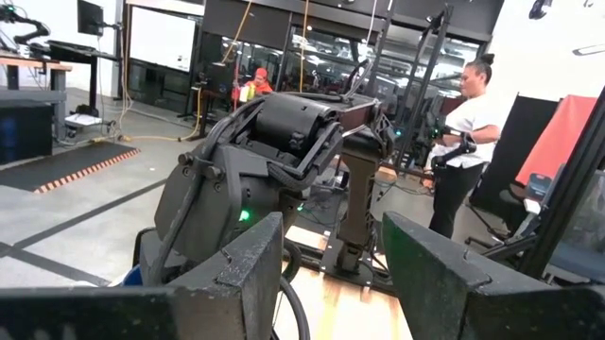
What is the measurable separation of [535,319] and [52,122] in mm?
4117

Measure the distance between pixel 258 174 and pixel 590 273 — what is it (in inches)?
112.31

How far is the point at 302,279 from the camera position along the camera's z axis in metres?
0.708

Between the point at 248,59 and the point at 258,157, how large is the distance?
489.7cm

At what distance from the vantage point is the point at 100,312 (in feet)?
0.116

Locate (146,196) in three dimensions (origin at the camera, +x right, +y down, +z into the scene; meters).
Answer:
(-1.473, 0.223, 2.833)

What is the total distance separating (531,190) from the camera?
3.189 metres

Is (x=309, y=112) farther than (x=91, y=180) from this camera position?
No

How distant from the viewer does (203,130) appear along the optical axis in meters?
5.295

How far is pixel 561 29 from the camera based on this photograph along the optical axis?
3675 mm

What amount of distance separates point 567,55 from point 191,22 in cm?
501.3

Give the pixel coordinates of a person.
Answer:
[475,119]

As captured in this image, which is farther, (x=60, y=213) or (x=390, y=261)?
(x=60, y=213)

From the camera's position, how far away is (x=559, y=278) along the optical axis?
87.74 inches

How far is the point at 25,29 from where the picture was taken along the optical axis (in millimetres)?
3085

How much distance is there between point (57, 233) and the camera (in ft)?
6.580

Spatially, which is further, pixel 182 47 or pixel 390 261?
pixel 182 47

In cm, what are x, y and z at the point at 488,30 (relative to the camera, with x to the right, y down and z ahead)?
(268.1, -208.7, 443.4)
